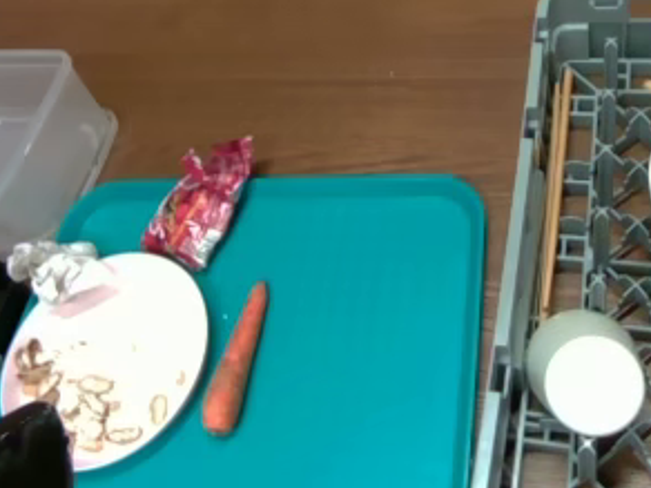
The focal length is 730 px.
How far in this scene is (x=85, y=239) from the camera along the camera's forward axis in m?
0.733

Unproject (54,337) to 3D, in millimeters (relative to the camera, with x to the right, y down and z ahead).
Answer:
(-234, 80, 674)

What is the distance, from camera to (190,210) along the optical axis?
0.680m

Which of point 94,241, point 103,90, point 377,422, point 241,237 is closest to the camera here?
point 377,422

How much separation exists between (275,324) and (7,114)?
0.440m

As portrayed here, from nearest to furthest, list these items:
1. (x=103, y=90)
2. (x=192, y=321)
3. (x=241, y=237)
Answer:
(x=192, y=321)
(x=241, y=237)
(x=103, y=90)

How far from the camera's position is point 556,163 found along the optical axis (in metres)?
0.592

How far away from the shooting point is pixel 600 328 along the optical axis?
16.97 inches

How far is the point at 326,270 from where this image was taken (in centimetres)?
63.3

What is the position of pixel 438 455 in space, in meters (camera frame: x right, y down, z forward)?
(0.083, 0.152, 0.530)

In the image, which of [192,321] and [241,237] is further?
[241,237]

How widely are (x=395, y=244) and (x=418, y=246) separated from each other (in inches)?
0.80

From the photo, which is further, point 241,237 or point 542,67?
point 241,237

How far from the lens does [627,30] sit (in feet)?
1.942

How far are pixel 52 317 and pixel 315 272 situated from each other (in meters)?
0.241

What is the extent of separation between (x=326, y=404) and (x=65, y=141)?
1.213 feet

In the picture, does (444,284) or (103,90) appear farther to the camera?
(103,90)

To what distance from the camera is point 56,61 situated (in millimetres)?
730

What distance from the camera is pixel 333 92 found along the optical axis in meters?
0.737

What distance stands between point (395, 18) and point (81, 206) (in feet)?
1.228

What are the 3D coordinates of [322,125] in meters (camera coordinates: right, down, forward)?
(-0.002, -0.118, 0.718)

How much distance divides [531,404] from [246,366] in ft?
0.738

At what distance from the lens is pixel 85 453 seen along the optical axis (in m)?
0.612
